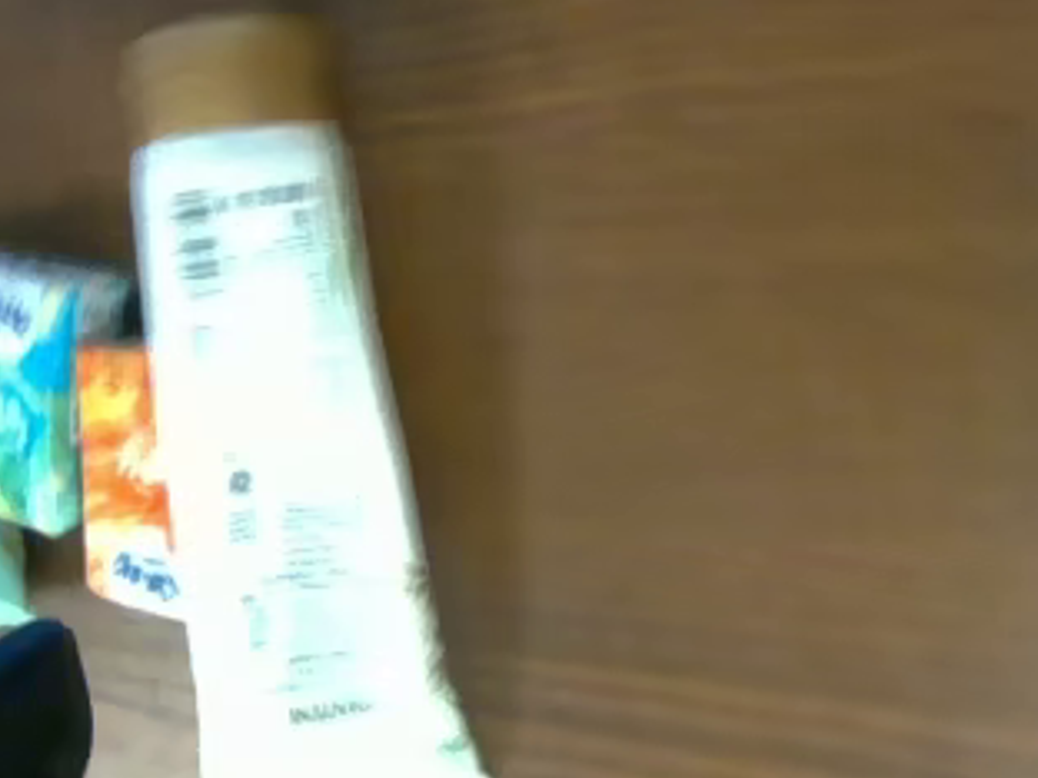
Which side of the frame, right or left, would you cut away to lose the orange packet at pixel x=128, y=530 while keeping the white tube?
left
If the white tube and the orange packet at pixel x=128, y=530 swapped places, would the white tube end up farther right in the picture?
no
A curtain is lowered over the photo from its top edge. Which of the white tube or the tan cap at pixel x=231, y=71 gets covered first?
the tan cap
